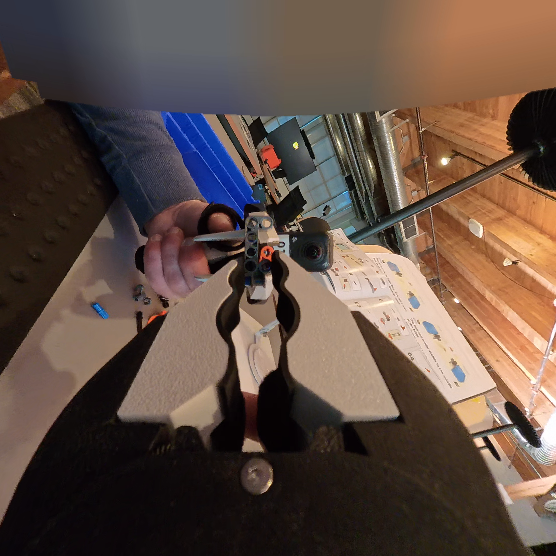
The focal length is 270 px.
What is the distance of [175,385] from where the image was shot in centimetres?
6.7

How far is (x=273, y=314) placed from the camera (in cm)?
74.0

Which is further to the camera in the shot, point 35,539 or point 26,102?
point 26,102

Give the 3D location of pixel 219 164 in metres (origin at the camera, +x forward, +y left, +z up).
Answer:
(0.599, 0.131, 0.246)

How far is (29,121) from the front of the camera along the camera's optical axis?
23.0cm

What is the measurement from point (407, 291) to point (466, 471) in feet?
1.715

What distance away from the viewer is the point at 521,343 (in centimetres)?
491.4

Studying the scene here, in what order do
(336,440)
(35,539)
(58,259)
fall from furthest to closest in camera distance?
(58,259) > (336,440) > (35,539)

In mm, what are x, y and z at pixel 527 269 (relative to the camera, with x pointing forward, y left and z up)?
(4248, -3568, 107)

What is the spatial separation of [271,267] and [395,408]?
8.9 cm

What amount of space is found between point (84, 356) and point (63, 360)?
1.7 cm

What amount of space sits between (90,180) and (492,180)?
5076 mm

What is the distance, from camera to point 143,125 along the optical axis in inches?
11.66

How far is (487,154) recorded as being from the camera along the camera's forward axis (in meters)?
3.414

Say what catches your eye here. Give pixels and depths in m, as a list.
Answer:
- instruction booklet [403, 319]: 0.481 m

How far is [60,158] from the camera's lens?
0.800 ft

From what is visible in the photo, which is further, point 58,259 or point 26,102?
point 26,102

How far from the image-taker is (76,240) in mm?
223
